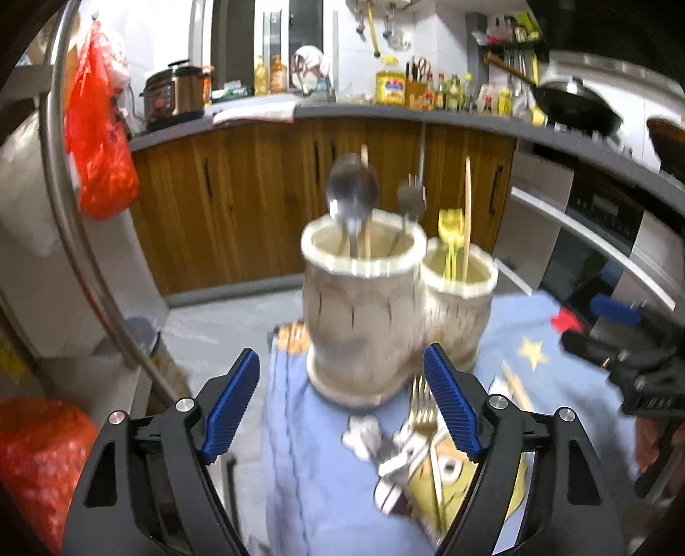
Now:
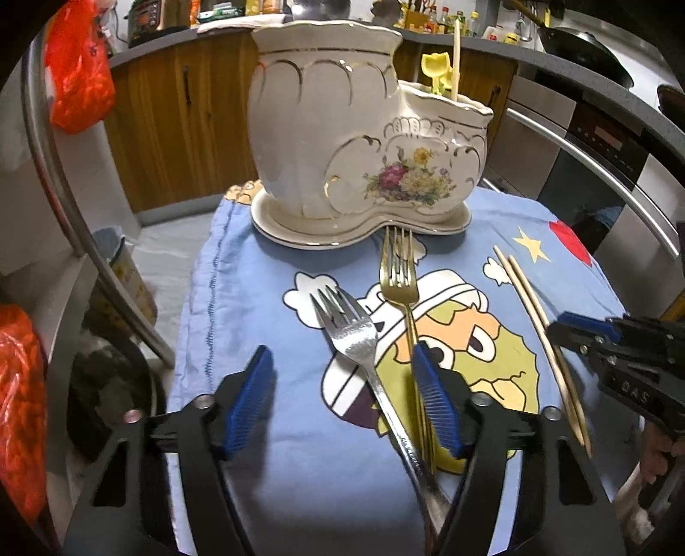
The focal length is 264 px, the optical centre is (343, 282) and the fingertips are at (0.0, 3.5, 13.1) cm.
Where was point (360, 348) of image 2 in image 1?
[397, 472]
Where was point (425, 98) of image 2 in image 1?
[443, 292]
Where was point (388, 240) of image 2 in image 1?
[415, 387]
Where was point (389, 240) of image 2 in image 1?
[416, 387]
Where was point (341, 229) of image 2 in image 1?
[380, 386]
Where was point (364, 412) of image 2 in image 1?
[401, 509]
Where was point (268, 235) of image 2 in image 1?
[326, 395]
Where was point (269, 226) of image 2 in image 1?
[325, 385]
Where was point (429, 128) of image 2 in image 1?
[446, 310]
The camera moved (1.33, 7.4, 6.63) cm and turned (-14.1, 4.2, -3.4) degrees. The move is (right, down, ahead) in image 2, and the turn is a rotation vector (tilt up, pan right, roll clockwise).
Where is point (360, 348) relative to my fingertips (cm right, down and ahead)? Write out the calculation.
In image 1: (397, 472)
Lens distortion: too large to triangulate
Depth by eye ≈ 13.0 cm
Right of the camera = (x - centre x) * depth / focal length = (360 - 343) * 13.0 / 264 = 0.8 cm
Down from the camera = (y - centre y) * depth / focal length = (348 - 282) * 13.0 / 264 = 3.2 cm
Offset = (right, down, depth) - fingertips = (0.8, 3.2, 13.0) - (0.0, 3.5, 13.1) = (0.8, -0.3, -0.1) cm
Between the fingers? yes
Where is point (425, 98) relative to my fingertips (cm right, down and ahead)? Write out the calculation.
In image 1: (443, 292)
Lens distortion: too large to triangulate
Depth by eye ≈ 12.4 cm
Right of the camera ≈ 4.9 cm
Down from the camera ≈ -11.0 cm
Offset = (right, down, depth) - fingertips = (4.9, -11.0, 12.4) - (0.0, 3.5, 13.1) = (4.9, -14.5, -0.7) cm
Between the fingers? no
